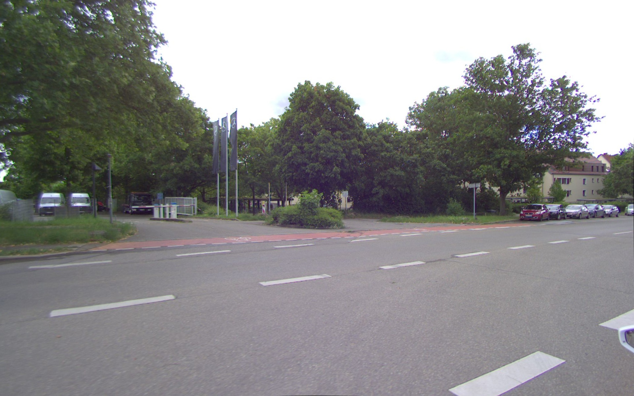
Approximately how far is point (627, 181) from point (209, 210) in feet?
225

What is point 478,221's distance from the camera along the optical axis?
78.0 ft

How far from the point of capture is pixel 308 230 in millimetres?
15514

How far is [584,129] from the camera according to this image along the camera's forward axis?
27894mm

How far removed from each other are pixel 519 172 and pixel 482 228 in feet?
57.1

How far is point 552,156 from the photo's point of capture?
103ft

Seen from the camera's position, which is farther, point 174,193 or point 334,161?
point 174,193

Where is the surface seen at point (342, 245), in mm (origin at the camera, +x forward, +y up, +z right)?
(10758, -1439, 781)

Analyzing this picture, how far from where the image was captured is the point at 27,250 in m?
8.60

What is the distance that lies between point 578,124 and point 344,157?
66.6ft

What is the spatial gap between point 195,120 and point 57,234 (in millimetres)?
7381

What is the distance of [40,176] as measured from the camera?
75.0 feet

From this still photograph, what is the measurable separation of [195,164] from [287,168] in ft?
38.2

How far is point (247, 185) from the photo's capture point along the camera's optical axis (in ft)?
166

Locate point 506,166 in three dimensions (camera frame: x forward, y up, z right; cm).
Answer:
(3085, 306, 1773)

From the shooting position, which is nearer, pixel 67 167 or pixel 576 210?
pixel 67 167

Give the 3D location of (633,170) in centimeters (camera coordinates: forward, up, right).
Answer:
(5692, 497, 5502)

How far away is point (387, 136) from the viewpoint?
33.6 meters

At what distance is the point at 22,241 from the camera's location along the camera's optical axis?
33.6 ft

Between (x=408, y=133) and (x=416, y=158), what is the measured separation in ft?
9.33

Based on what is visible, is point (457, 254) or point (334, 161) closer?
point (457, 254)

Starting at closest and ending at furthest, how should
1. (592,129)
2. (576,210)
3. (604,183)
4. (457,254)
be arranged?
(457,254)
(592,129)
(576,210)
(604,183)

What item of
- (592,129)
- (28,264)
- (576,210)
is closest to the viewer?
(28,264)
